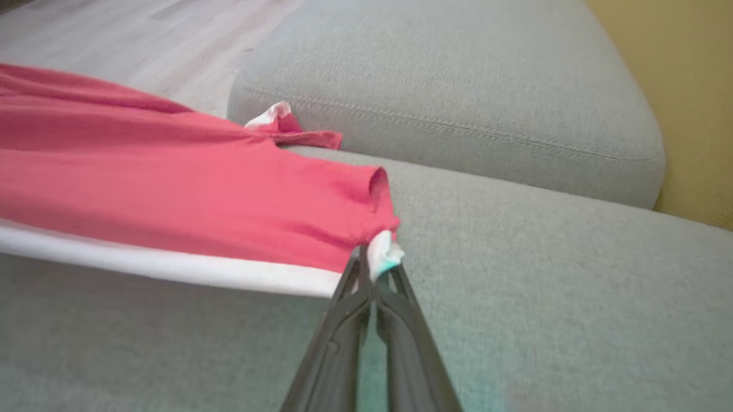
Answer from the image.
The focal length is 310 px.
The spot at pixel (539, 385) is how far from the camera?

12.8 cm or so.

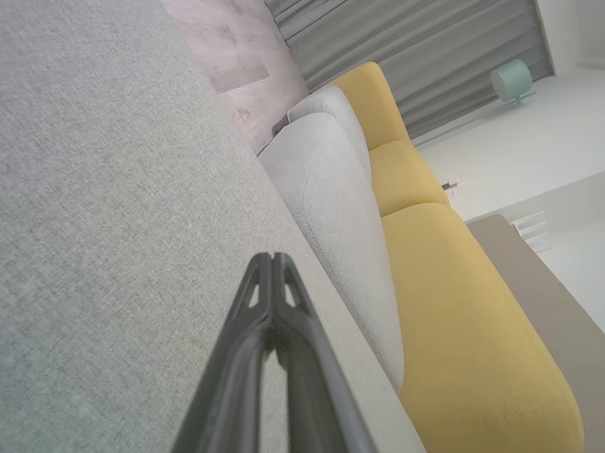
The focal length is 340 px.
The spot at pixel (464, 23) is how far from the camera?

322.0 cm or so.

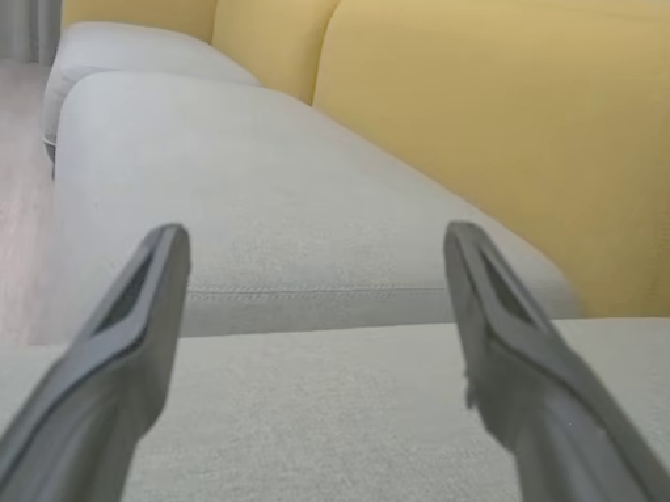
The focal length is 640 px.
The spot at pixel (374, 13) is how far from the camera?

140.0 cm or so.

